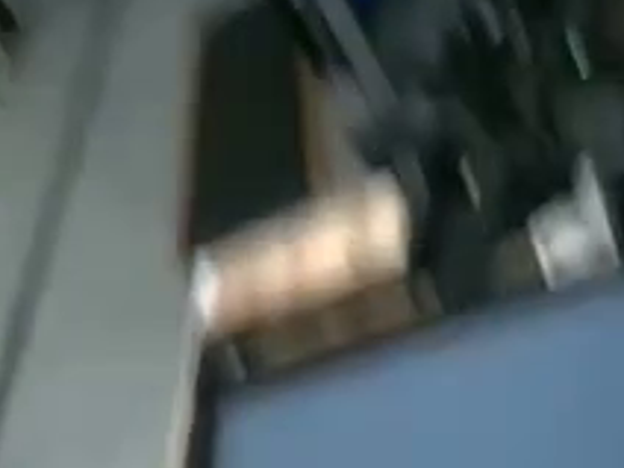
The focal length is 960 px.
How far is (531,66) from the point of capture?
1.657ft

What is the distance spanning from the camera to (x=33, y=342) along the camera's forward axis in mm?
2550

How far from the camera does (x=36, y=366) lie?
8.041ft

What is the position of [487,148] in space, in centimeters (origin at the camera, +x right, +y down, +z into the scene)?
(8.8, -4.3, 52.1)

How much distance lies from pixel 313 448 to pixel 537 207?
0.895 feet

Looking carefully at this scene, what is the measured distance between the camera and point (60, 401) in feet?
7.478

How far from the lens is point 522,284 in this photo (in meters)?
0.713

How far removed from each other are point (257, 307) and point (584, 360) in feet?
0.958

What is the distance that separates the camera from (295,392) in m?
0.755

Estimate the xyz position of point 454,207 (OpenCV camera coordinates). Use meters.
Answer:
(0.074, -0.013, 0.533)

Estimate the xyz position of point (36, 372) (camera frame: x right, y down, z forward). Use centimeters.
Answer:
(-72.9, 36.2, 242.7)

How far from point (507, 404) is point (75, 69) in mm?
3576

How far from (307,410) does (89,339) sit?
1779 millimetres

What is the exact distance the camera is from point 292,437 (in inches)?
28.48

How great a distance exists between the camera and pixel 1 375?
2513 mm

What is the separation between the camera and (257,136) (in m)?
2.670

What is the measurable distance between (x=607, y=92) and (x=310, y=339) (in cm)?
32.7
